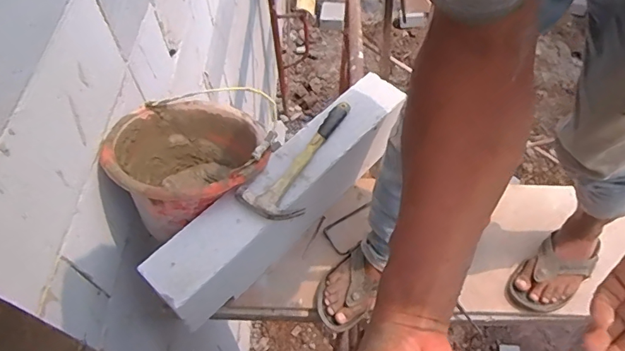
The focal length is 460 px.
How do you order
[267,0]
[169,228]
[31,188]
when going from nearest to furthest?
[31,188], [169,228], [267,0]

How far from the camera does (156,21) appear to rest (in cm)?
102.8

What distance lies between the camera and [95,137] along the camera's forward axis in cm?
76.3

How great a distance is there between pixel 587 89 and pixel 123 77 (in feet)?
2.51

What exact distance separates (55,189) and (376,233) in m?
0.54

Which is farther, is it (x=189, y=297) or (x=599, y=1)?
(x=189, y=297)

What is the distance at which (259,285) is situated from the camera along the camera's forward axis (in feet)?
2.95

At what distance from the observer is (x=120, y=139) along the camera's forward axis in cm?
80.6

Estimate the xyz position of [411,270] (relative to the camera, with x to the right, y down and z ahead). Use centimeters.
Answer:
(7.1, 6.9, 32.9)

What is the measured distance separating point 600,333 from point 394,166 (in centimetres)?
39.3

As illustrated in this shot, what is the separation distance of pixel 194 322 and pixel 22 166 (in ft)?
1.23

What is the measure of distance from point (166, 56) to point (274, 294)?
0.64m

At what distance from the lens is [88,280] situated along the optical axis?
75.3 cm

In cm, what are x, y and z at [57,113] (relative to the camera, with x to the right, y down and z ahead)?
(-36.7, -8.9, 65.6)

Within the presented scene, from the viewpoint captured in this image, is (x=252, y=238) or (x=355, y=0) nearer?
(x=252, y=238)

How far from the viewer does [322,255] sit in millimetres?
949

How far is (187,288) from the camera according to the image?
0.70 m

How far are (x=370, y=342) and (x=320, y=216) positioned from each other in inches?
26.09

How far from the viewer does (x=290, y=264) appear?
36.91 inches

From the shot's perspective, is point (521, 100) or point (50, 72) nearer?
point (521, 100)

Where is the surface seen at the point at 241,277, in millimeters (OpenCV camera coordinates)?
(-130, 187, 835)

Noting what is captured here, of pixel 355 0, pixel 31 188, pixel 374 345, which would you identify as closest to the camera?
pixel 374 345

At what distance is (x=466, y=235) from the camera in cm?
32.4
